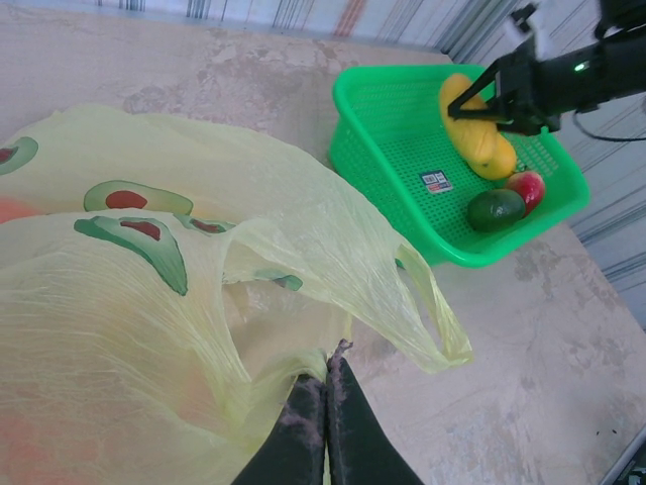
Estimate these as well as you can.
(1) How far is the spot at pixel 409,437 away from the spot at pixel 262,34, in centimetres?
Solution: about 55.3 centimetres
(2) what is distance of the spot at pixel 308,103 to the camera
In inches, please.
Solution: about 21.2 inches
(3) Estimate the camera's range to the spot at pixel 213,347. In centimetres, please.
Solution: about 14.1 centimetres
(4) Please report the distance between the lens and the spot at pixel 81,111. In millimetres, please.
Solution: about 302 millimetres
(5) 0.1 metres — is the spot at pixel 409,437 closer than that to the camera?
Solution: no
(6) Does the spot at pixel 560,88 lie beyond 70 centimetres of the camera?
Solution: no
